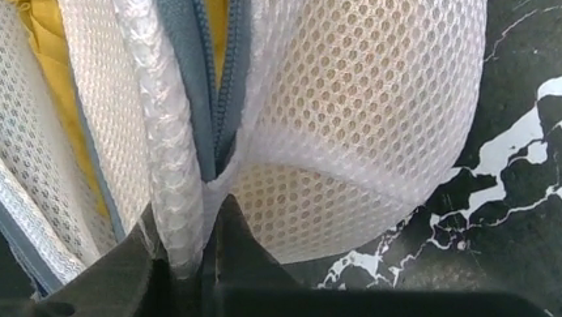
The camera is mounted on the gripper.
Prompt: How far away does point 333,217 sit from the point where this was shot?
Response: 15.3cm

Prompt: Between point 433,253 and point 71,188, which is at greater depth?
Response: Point 433,253

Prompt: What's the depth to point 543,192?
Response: 21.2cm

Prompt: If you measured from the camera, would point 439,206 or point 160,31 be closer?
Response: Point 160,31

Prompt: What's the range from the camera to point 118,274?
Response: 8.6cm

